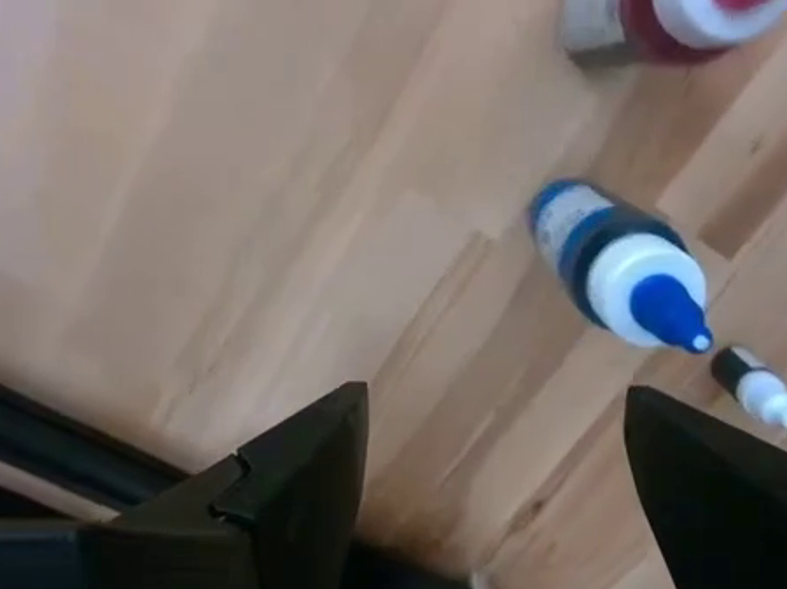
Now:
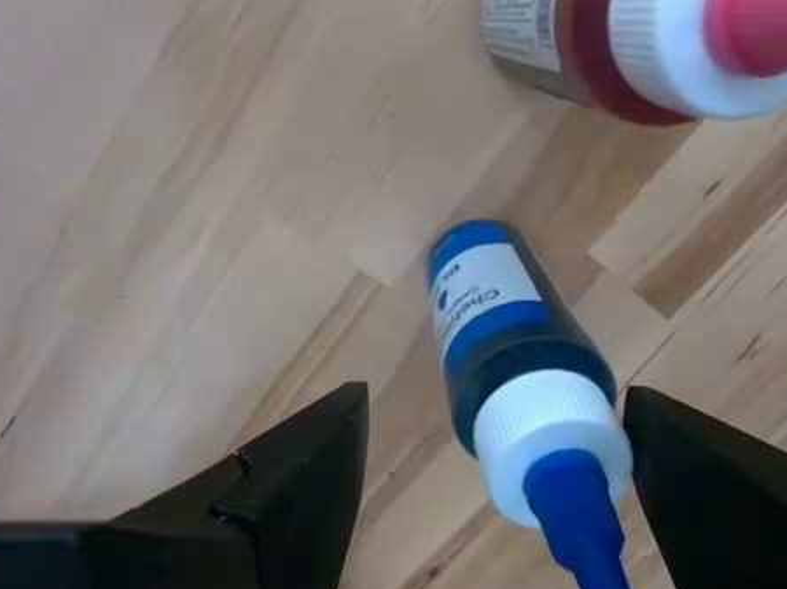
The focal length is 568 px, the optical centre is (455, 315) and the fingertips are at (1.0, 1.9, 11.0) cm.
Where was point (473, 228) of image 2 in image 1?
[561, 183]
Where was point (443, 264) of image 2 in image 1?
[541, 210]
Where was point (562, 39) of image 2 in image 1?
[623, 16]
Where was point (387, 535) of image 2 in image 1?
[498, 468]
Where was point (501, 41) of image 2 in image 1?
[577, 37]
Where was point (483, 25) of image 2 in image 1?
[563, 32]
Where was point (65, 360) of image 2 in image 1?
[255, 311]
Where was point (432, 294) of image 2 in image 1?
[537, 237]
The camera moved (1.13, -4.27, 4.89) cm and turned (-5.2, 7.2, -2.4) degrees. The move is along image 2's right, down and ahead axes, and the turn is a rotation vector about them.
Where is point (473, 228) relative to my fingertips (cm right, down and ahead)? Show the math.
Match in image 1: (561, 183)
Lens distortion: small
Without the rotation = (561, 183) rotated by (5.2, -7.2, 2.4) degrees = (497, 133)
Parallax in y = 133 - 228 = -95 px
Pixels from centre = 133 - 315 = -182 px
Depth = (focal length * move down - pixels from centre * move ahead) / parallax = (568 * (-4.27) - (-182) * 4.89) / (-95) = (-2425.36 - (-889.98)) / (-95) = -1535.38 / (-95) = 16.2 cm
Right of the camera = (x - centre x) * depth / focal length = (473 - 455) * 16.2 / 568 = 0.5 cm
Down from the camera = (y - centre y) * depth / focal length = (228 - 315) * 16.2 / 568 = -2.5 cm
From the fingertips = (right, down, depth) - fingertips = (0.5, -2.5, 16.2) - (1.0, 1.9, 11.0) = (-0.5, -4.4, 5.2) cm
Between the fingers? no
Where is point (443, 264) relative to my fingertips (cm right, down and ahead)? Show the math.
Match in image 1: (541, 210)
Lens distortion: small
Without the rotation = (541, 210) rotated by (5.2, -7.2, 2.4) degrees = (475, 159)
Parallax in y = 159 - 264 = -105 px
Pixels from centre = 159 - 315 = -156 px
Depth = (focal length * move down - pixels from centre * move ahead) / parallax = (568 * (-4.27) - (-156) * 4.89) / (-105) = (-2425.36 - (-762.84)) / (-105) = -1662.52 / (-105) = 15.8 cm
Right of the camera = (x - centre x) * depth / focal length = (443 - 455) * 15.8 / 568 = -0.3 cm
Down from the camera = (y - centre y) * depth / focal length = (264 - 315) * 15.8 / 568 = -1.4 cm
From the fingertips = (right, down, depth) - fingertips = (-0.3, -1.4, 15.8) - (1.0, 1.9, 11.0) = (-1.3, -3.3, 4.8) cm
Between the fingers? no
